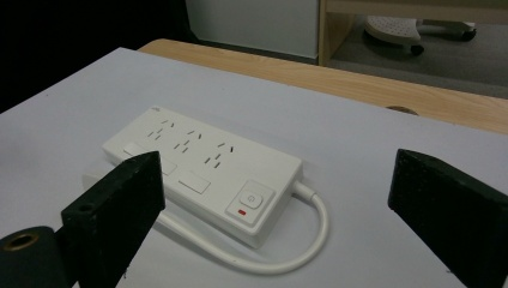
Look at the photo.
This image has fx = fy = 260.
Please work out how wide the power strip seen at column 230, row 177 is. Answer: 89 millimetres
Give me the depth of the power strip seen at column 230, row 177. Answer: 239 millimetres
